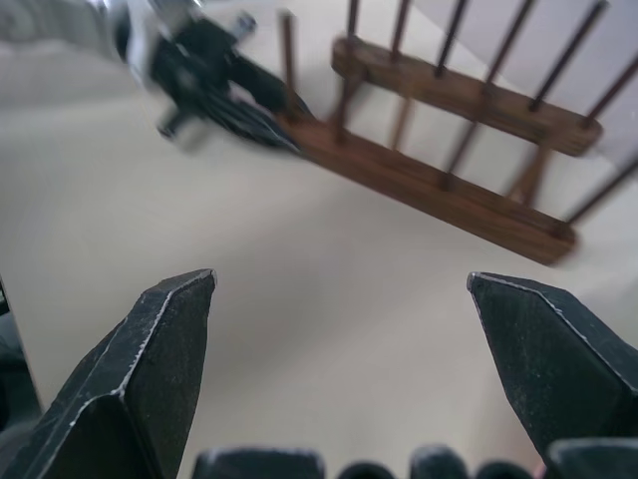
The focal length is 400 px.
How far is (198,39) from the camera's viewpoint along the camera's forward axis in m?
0.264

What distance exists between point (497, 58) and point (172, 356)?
341mm

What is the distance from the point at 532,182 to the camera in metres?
0.260

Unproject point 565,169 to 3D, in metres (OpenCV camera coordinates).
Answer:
(0.180, -0.051, 0.278)

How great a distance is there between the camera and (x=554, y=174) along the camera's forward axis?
0.276 m

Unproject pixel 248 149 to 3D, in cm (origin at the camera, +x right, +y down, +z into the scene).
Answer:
(-4.7, -6.6, 28.4)

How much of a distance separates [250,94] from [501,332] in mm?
251

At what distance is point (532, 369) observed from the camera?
7.8cm

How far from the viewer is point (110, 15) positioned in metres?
0.252

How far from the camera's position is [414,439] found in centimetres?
20.0

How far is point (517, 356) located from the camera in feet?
0.272

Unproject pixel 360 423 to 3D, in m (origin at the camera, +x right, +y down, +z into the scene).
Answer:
(0.024, 0.094, 0.203)

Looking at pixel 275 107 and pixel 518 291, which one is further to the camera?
pixel 275 107

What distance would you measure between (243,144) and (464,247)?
6.65 inches

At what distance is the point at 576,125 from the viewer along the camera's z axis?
0.276 metres

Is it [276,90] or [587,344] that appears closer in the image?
[587,344]

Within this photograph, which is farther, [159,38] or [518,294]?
[159,38]

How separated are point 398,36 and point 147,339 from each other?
345 mm

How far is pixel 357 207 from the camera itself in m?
0.265

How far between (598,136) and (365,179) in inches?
6.75

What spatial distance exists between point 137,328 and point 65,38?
0.308 m
